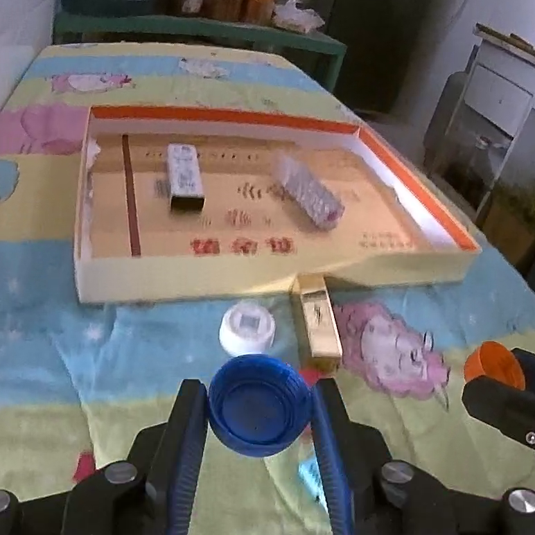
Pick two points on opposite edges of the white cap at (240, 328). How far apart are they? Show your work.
Physical size ≈ 3.0 cm
Edges: (220, 328), (275, 328)
Size in pixels = 275 - 220 = 55 px
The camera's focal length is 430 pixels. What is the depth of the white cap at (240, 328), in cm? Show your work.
Depth = focal length * physical size / size in pixels = 430 * 3.0 / 55 = 23.5 cm
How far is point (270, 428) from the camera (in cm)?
11.8
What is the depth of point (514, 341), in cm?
28.7
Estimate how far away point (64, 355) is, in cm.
19.9
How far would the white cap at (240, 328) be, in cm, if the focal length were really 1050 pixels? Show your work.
Depth = focal length * physical size / size in pixels = 1050 * 3.0 / 55 = 57.3 cm
